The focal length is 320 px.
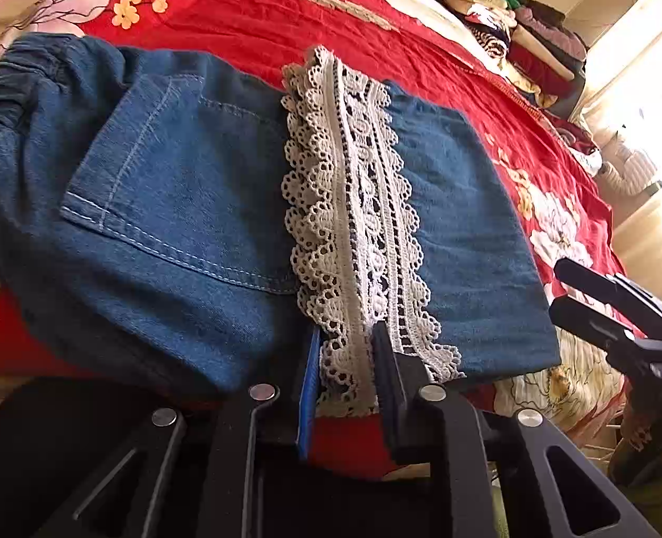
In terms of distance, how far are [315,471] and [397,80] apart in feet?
1.115

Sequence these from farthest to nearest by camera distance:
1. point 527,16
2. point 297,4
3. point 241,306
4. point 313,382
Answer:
point 527,16, point 297,4, point 241,306, point 313,382

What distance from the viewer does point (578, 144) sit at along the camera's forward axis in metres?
1.213

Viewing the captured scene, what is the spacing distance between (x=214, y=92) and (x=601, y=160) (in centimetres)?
186.7

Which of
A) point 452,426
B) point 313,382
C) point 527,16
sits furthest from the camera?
point 527,16

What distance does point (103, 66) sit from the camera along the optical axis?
87 millimetres

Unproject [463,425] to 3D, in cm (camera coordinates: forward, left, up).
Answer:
(6.4, -3.0, -3.7)

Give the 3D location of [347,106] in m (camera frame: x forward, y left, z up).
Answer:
(0.164, -0.009, 0.091)

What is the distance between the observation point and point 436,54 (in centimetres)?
42.2

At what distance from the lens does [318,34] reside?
26.0 centimetres

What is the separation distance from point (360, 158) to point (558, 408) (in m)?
0.250

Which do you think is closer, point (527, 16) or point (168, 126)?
point (168, 126)

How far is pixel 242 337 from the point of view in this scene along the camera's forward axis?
10.4 centimetres

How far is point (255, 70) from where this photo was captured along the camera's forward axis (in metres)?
0.193

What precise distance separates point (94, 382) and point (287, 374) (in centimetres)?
8.1

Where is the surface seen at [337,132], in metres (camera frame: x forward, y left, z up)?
(0.151, -0.003, 0.068)

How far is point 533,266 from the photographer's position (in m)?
0.200

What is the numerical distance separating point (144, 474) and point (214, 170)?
0.389ft

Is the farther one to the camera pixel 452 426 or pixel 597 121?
pixel 597 121

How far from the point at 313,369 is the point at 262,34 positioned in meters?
0.272

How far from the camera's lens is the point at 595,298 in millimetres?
177

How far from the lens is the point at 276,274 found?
0.418 ft

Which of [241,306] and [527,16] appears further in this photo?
[527,16]
